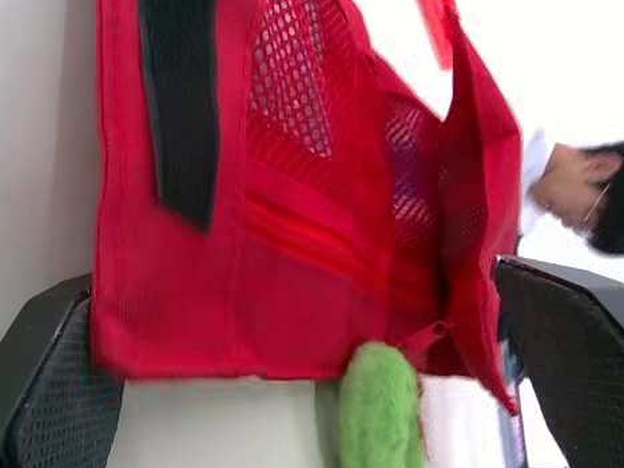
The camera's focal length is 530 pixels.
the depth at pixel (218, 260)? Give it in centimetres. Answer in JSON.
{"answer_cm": 10.4}

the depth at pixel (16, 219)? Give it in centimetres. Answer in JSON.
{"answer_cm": 8.0}

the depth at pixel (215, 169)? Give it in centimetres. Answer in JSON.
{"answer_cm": 10.3}

